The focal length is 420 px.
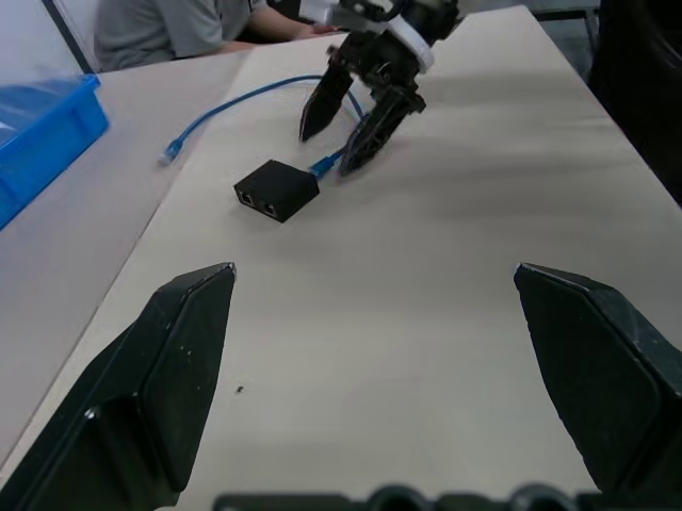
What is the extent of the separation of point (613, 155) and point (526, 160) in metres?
0.063

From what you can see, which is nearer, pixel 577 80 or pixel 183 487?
pixel 183 487

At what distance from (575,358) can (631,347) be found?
0.014 meters

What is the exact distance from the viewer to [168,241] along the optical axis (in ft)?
1.116

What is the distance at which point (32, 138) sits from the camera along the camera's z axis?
1.359 ft

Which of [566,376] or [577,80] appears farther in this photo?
[577,80]

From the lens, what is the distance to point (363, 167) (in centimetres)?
35.6

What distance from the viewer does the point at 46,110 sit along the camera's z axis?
433 millimetres

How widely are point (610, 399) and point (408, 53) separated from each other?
0.294m

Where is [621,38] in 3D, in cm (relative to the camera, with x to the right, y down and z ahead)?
(48.4, -38.0, 71.0)

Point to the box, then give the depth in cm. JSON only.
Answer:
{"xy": [276, 188], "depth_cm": 32.8}

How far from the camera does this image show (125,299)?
0.301 metres

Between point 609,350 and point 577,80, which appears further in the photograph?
point 577,80

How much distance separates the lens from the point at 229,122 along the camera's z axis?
0.469 meters

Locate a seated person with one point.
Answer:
[161, 31]

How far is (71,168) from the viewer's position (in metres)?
0.471

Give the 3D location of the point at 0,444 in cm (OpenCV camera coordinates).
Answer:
(-19.4, 10.6, 23.7)

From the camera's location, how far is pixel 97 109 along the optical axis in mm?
500

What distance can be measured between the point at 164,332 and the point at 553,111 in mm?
406
